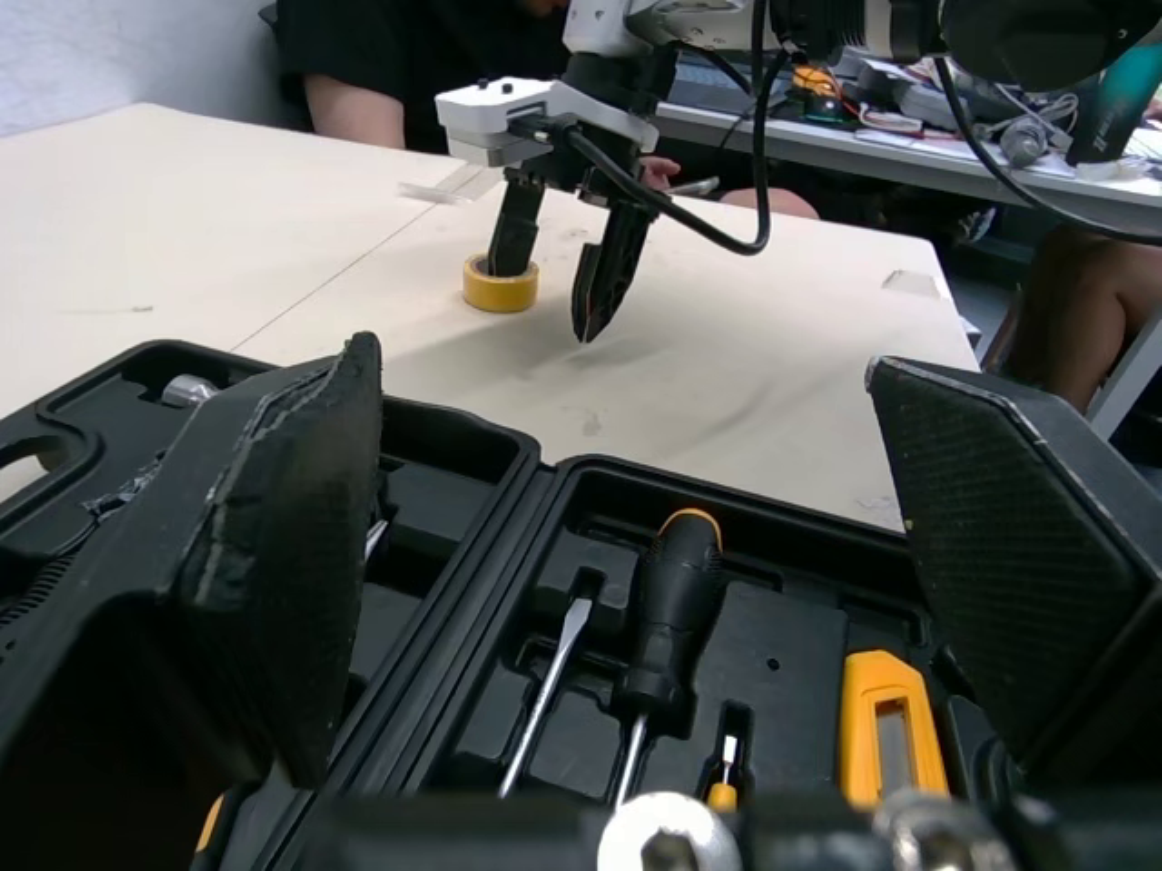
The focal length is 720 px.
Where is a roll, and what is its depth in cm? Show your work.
Location: (496, 283)
Opposite edges: (463, 280), (537, 291)
Apparent size = √((537 - 463)² + (291 - 280)²) = 75 px
Real size ≈ 4.8 cm
Distance from the camera = focal length × real size / apparent size = 720 × 4.8 / 75 = 46.1 cm
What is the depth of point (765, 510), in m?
0.262
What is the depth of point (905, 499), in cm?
9.2
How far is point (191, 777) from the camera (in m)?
0.063
